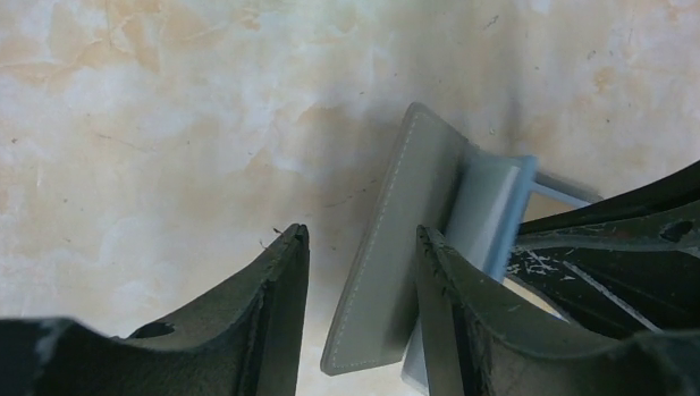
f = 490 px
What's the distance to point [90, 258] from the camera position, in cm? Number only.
19.9
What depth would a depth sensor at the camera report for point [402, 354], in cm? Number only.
20.3
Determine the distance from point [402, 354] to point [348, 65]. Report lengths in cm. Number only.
12.6
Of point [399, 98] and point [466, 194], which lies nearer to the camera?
point [466, 194]
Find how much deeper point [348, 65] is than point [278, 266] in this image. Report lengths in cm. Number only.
10.8
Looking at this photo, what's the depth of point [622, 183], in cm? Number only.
26.5
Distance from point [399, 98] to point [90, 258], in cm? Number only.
14.8
